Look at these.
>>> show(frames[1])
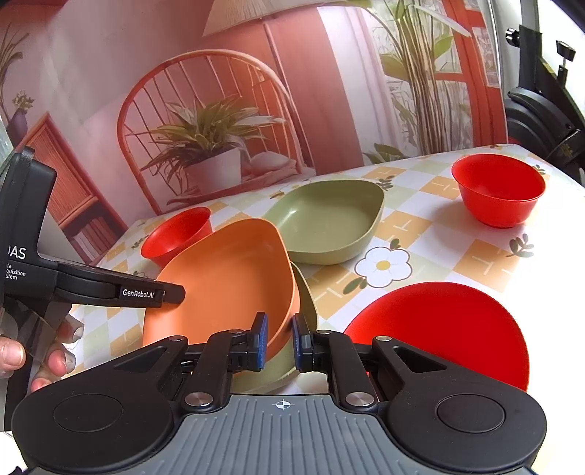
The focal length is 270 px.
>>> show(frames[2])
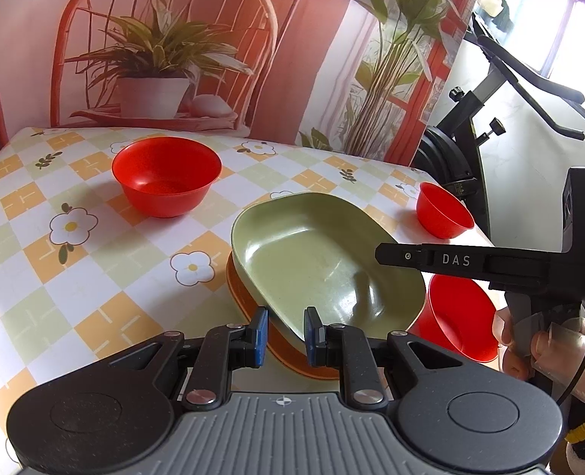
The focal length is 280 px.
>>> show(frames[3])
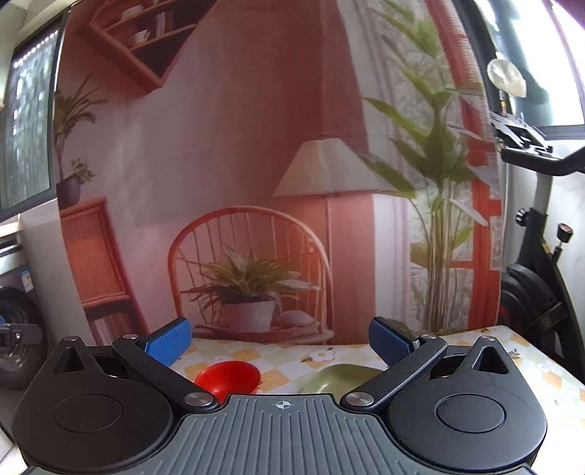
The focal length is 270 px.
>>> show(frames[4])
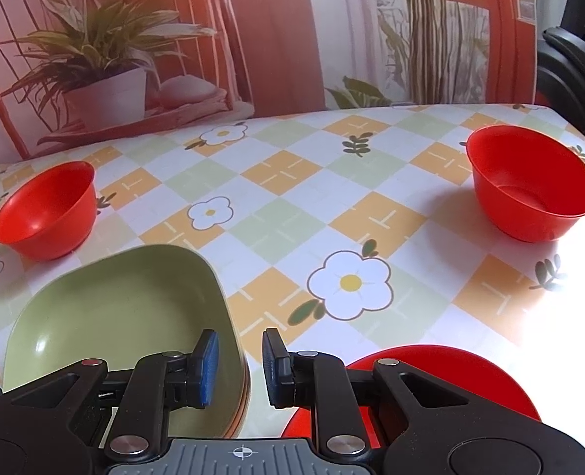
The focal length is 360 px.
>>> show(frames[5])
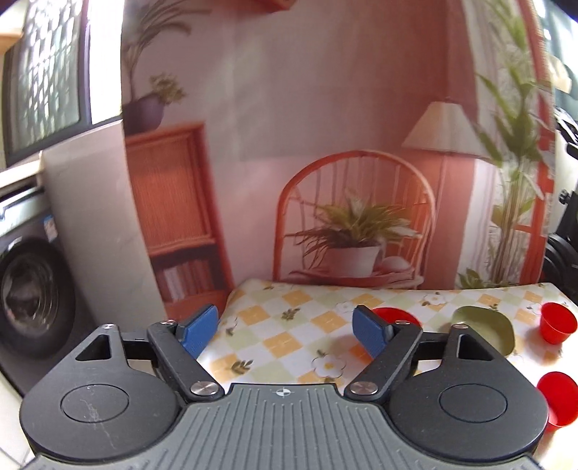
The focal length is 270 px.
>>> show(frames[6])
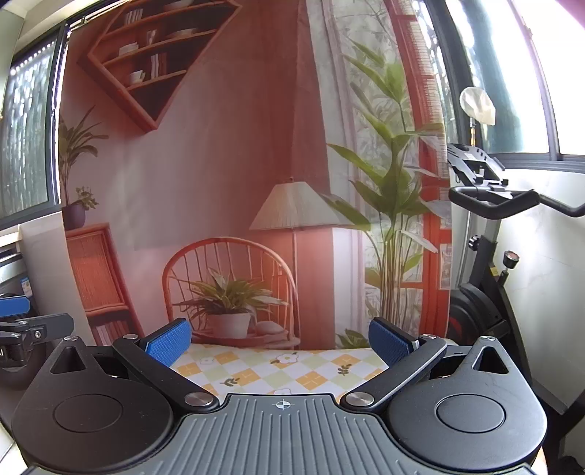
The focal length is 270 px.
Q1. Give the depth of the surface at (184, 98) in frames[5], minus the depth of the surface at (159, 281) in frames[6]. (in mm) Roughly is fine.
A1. -288 mm.

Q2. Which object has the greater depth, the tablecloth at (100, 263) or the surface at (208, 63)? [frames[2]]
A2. The surface at (208, 63).

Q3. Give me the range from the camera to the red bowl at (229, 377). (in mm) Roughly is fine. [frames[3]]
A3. 469 mm.

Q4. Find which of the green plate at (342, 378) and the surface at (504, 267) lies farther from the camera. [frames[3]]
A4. The surface at (504, 267).

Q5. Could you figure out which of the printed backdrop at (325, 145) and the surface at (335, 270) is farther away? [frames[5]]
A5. The surface at (335, 270).

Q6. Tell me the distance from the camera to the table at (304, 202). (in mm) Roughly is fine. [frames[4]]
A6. 305 mm.

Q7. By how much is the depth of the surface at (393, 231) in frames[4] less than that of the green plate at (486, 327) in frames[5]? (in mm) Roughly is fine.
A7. 153 mm.

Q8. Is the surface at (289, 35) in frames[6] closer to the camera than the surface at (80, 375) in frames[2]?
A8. No.

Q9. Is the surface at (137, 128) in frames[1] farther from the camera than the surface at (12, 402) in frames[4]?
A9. Yes.

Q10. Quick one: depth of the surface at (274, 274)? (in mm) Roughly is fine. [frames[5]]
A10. 726 mm.

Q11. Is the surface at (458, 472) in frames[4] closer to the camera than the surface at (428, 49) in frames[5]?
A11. Yes.

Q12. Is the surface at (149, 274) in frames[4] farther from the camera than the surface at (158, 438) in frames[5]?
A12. Yes.

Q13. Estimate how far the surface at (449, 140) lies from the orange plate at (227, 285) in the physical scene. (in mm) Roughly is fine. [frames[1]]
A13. 590 mm.

